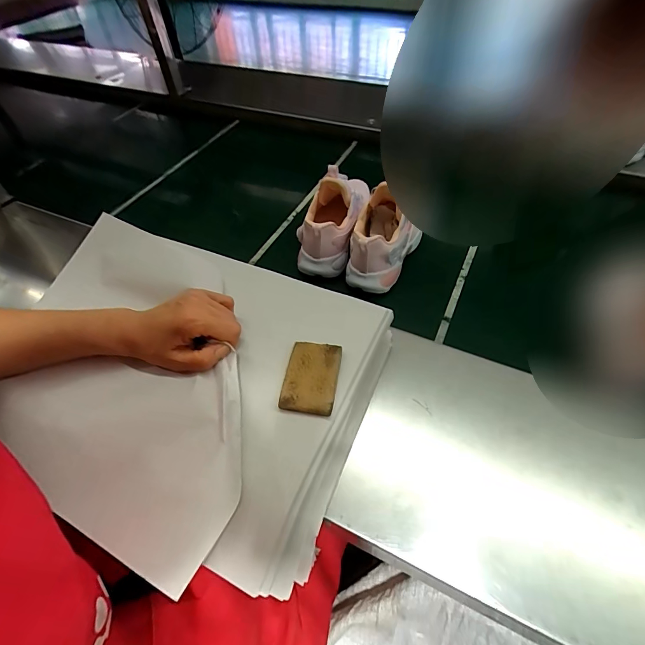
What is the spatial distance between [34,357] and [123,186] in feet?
4.43

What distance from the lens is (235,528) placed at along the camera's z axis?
29.1 centimetres

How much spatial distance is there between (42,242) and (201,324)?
0.54 meters

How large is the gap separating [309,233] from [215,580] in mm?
430

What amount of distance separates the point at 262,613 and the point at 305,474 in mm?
198

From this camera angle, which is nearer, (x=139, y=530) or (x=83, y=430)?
(x=139, y=530)

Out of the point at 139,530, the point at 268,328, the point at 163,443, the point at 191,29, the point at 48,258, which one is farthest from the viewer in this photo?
the point at 191,29

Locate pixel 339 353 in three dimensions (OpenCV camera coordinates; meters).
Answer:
(0.017, 0.031, 0.369)

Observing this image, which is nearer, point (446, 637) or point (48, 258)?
point (446, 637)

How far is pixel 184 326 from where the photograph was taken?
13.39 inches

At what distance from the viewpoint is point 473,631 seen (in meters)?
0.44

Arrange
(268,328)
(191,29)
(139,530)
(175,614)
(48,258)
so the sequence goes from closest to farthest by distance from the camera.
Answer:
(139,530) → (175,614) → (268,328) → (48,258) → (191,29)

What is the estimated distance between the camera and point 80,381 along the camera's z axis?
0.37m

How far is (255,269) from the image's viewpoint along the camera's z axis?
46.4 centimetres

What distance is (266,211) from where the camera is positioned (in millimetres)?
1373

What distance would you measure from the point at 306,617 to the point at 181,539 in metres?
0.26

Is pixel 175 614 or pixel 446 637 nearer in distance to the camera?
pixel 175 614

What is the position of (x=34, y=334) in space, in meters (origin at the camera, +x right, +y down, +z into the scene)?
(-0.276, 0.012, 0.355)

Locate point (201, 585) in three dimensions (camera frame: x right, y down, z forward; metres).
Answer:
(-0.122, 0.266, 0.375)

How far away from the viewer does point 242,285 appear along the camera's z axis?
455 mm

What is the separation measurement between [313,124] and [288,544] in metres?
0.89

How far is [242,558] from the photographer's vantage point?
0.29 m

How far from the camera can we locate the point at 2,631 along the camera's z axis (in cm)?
17.0
